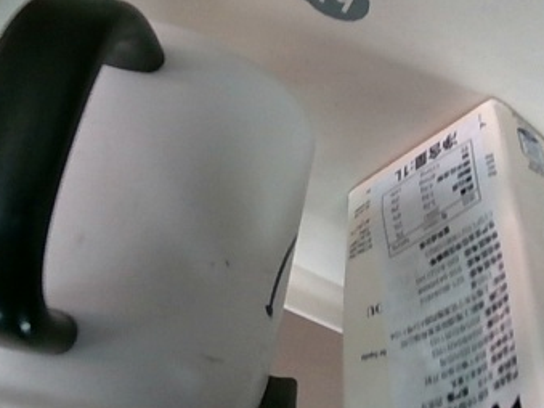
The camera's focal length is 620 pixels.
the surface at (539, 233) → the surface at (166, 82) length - 109 mm.
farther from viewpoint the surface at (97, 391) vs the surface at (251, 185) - The surface at (251, 185).
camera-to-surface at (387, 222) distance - 217 mm.
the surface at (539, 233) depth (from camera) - 169 mm.
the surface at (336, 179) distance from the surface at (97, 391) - 142 mm.
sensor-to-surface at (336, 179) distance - 240 mm.
